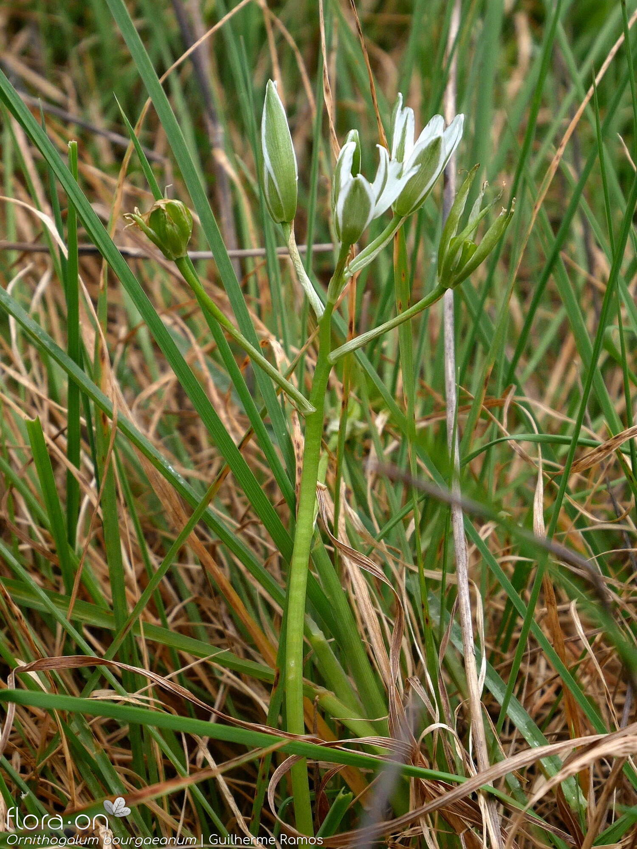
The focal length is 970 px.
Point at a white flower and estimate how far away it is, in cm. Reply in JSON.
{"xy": [420, 154], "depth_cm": 14.9}
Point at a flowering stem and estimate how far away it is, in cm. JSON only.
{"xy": [302, 557], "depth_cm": 15.8}
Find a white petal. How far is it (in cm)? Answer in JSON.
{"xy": [402, 130], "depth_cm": 15.7}
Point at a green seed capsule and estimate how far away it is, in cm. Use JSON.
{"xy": [166, 226], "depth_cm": 14.7}
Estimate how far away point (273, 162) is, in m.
0.154
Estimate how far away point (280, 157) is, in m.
0.153
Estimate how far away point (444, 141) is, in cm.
15.1
